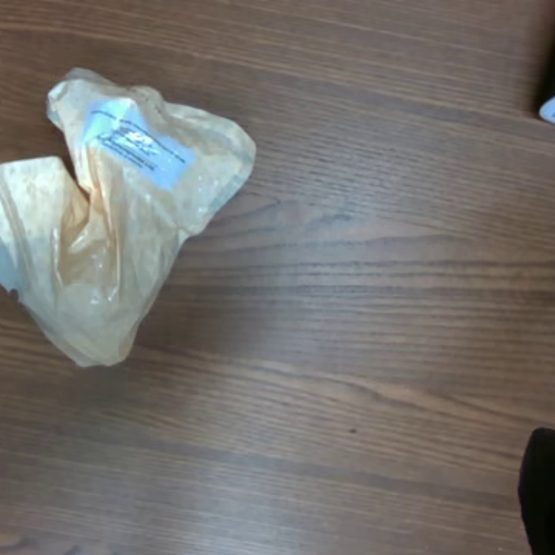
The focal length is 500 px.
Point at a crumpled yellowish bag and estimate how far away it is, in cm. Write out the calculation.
Location: (117, 207)
Edges: (20, 303), (161, 96)
Span in pixels = sqrt((161 - 20)^2 + (303 - 96)^2) = 250 px
Actual span: about 16.1 cm
Distance from the camera = focal length * actual span / span in pixels = 500 * 16.1 / 250 = 32.2 cm
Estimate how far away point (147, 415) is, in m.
0.38
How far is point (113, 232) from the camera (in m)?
0.32
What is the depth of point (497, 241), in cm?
38.2
